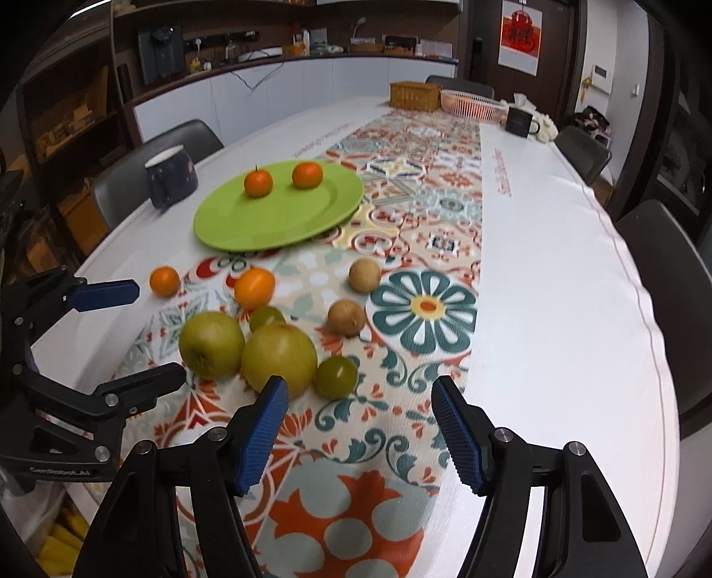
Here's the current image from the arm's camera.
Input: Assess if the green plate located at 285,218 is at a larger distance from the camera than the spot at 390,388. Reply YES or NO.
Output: YES
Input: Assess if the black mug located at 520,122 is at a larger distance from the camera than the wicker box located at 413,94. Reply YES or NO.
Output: NO
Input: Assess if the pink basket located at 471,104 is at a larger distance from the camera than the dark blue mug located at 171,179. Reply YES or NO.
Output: YES
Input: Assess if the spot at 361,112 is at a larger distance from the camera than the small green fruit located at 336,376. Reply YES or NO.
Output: YES
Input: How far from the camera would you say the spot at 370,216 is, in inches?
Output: Approx. 12.1 inches
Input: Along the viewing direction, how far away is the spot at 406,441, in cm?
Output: Approx. 15.7 centimeters
